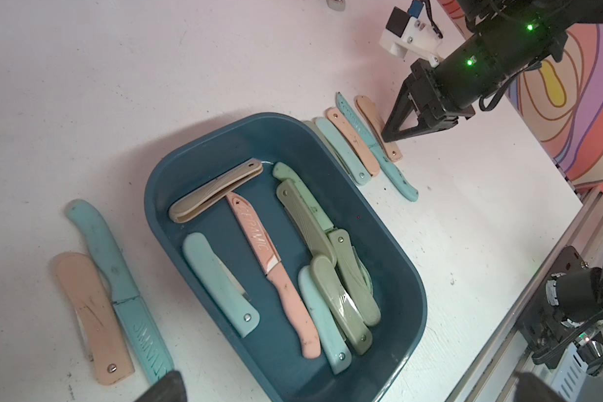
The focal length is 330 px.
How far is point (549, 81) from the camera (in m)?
0.621
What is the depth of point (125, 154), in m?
0.299
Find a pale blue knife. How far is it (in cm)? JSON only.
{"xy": [219, 283], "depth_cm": 27.9}
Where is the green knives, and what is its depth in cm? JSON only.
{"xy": [331, 270], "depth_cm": 31.8}
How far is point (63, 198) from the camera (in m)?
0.267
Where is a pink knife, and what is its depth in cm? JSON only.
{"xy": [281, 285], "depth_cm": 30.2}
